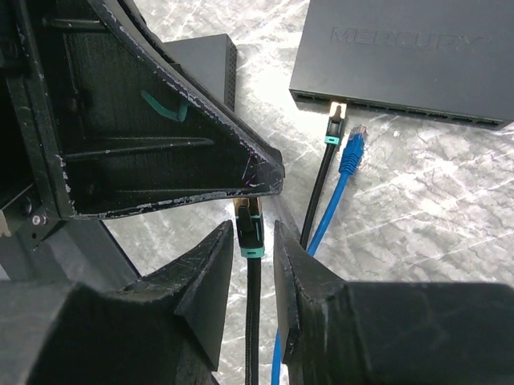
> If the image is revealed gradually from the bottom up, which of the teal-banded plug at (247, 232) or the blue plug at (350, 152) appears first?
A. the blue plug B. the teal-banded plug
B. the teal-banded plug
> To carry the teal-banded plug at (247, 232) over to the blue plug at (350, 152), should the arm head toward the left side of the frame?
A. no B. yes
A. no
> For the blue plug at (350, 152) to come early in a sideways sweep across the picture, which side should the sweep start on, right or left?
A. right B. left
A. right
